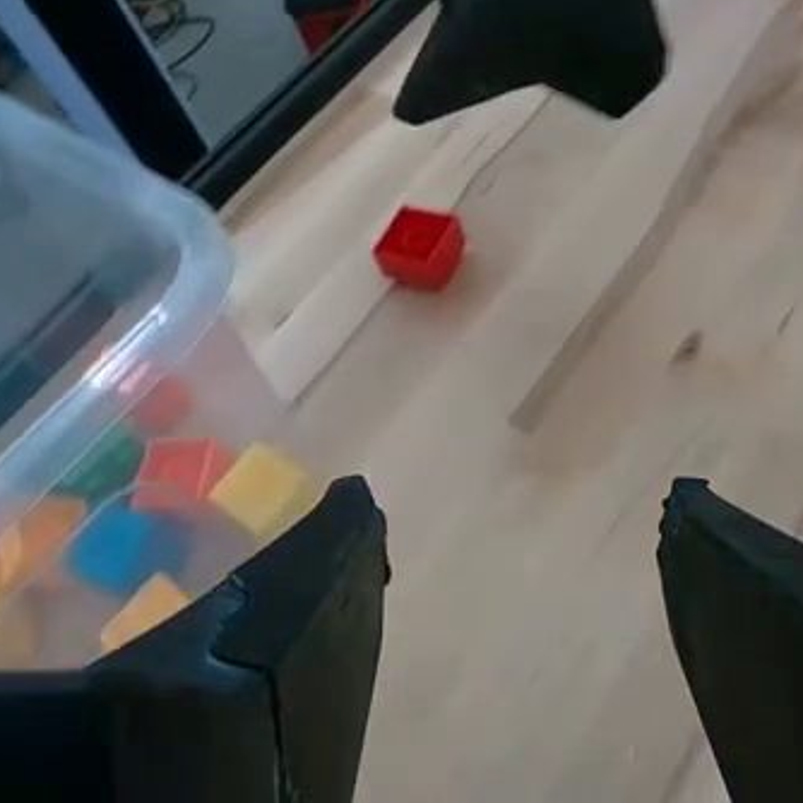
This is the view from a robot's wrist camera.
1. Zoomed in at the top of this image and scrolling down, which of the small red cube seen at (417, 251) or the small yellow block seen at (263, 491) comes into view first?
the small red cube
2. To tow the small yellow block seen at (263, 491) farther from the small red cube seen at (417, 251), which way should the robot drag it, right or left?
left
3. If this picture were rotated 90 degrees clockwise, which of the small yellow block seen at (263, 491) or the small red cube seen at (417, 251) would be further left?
the small yellow block
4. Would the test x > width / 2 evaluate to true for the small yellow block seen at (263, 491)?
no
